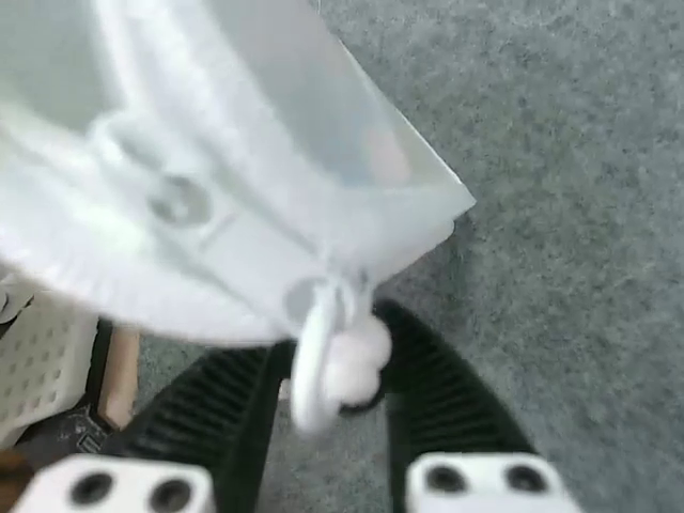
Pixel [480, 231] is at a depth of 232 millimeters.
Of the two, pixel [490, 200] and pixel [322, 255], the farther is pixel [490, 200].
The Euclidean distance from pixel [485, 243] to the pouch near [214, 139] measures 175 millimeters.
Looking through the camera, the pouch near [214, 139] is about 83 millimeters away.
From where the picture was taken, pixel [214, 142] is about 83 millimeters away.
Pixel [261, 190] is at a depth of 88 millimeters.
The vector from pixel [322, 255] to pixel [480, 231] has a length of 153 millimeters.
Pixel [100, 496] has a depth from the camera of 73 millimeters.
